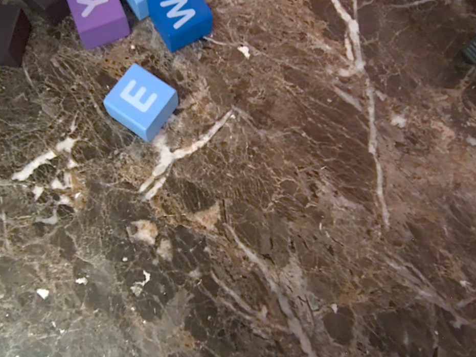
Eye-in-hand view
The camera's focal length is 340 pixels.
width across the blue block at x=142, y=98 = 3.4 centimetres
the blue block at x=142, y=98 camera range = 19.1 centimetres
